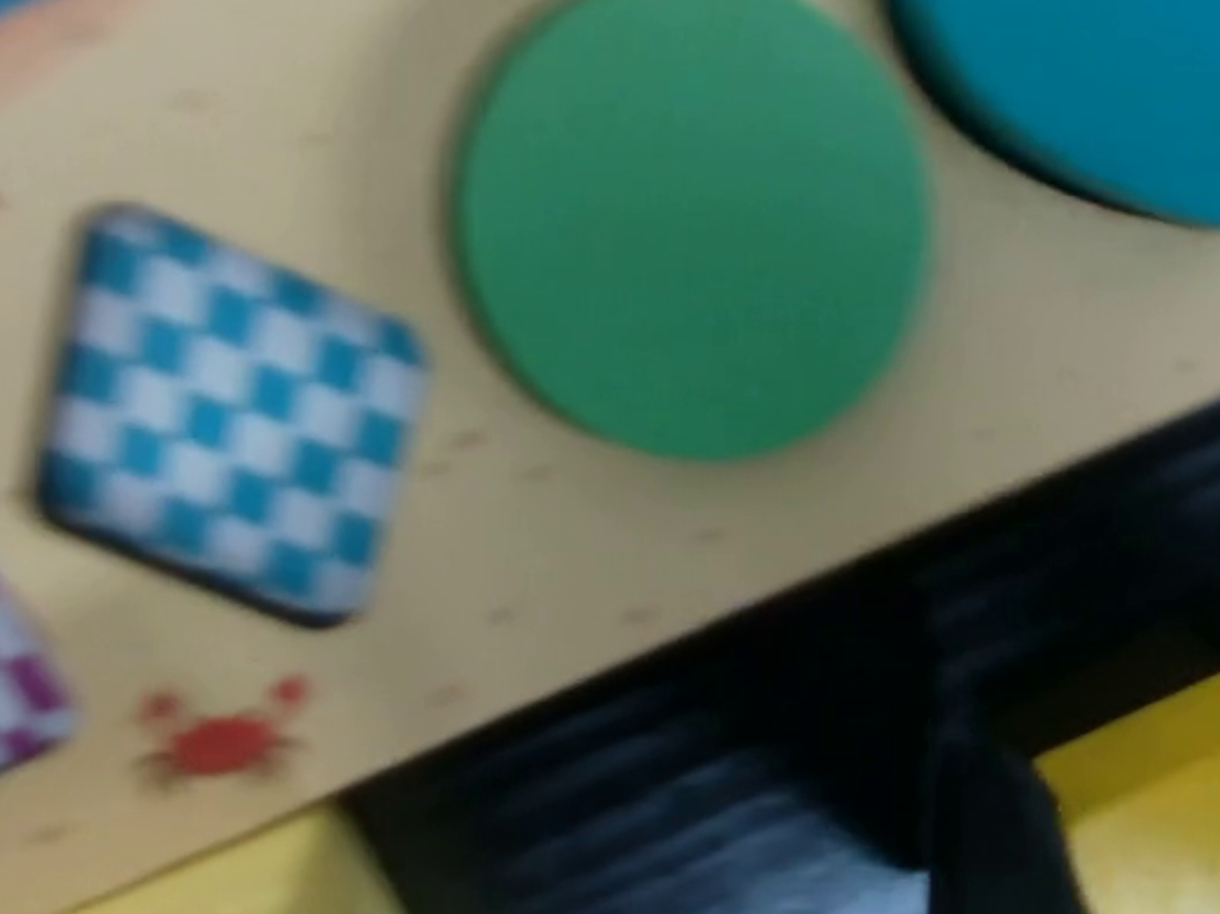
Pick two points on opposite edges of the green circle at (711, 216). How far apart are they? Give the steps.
Actual size ≈ 3.3 cm
Edge pixels: (454, 165), (921, 258)
Apparent size = sqrt((921 - 454)^2 + (258 - 165)^2) = 476 px
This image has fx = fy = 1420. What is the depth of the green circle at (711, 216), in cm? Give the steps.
Distance from the camera = focal length * actual size / apparent size = 1420 * 3.3 / 476 = 9.8 cm
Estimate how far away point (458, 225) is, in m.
0.10
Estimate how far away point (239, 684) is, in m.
0.11
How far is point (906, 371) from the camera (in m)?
0.11
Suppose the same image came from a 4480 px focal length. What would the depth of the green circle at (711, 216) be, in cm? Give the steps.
Distance from the camera = focal length * actual size / apparent size = 4480 * 3.3 / 476 = 31.1 cm
